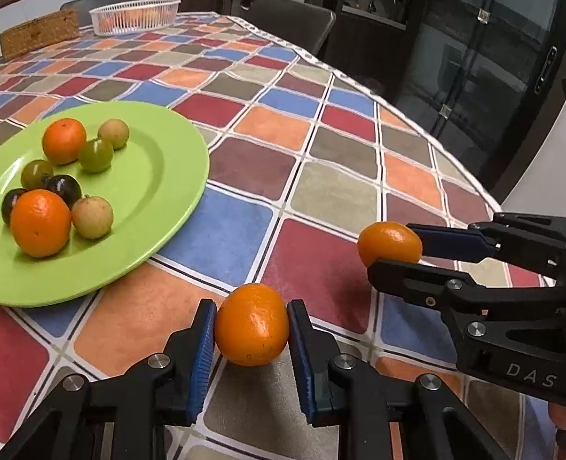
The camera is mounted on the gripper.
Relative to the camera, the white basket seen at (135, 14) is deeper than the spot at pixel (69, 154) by 33.1 cm.
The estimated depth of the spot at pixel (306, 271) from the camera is 17.4 cm.
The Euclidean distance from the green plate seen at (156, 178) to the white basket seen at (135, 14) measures 65.9 cm.
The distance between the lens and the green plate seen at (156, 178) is 18.8 cm.
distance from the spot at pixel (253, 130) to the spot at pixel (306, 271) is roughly 15.9 cm
